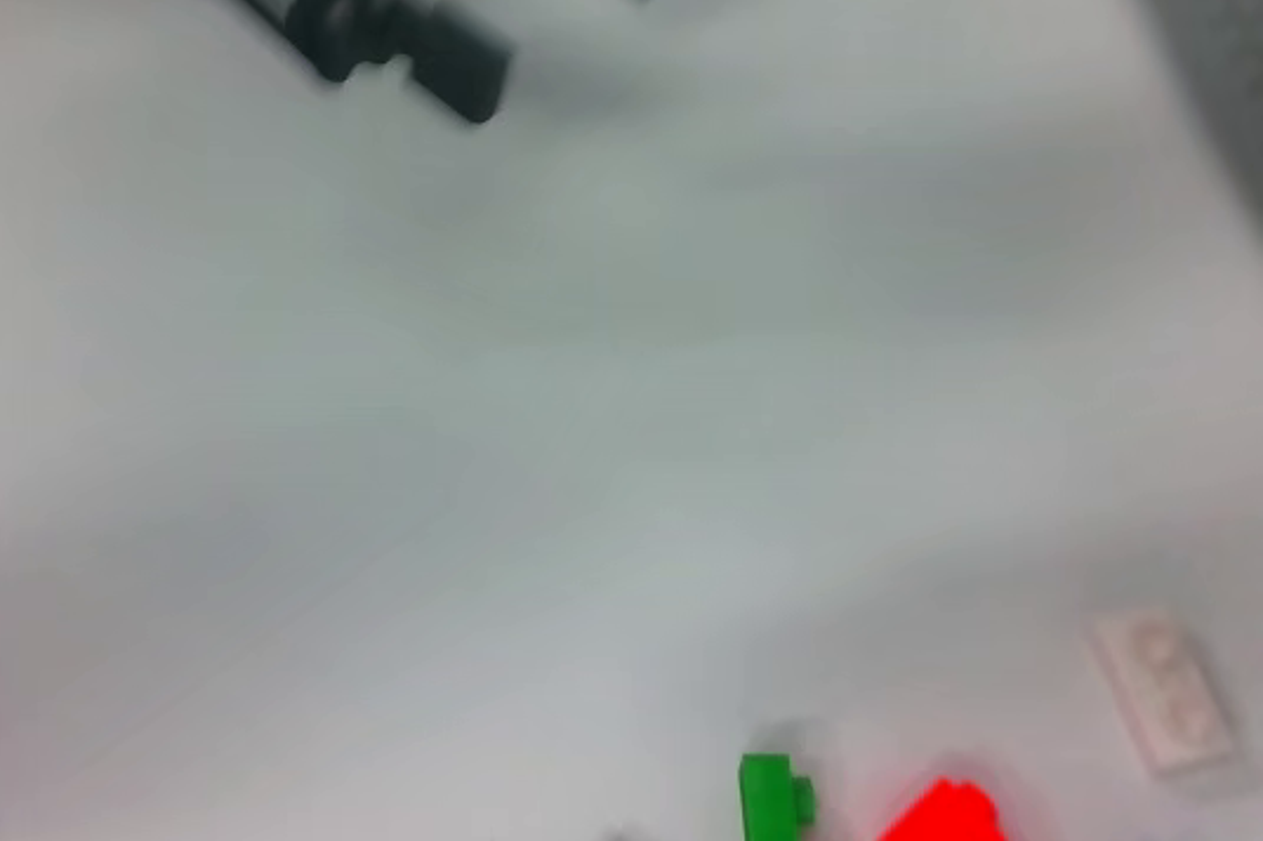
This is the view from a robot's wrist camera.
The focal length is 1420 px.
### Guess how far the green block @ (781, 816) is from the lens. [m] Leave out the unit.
0.286

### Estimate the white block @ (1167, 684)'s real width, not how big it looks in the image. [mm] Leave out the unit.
20

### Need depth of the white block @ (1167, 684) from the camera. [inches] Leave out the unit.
11.8

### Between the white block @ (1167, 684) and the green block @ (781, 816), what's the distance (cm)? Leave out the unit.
8.6

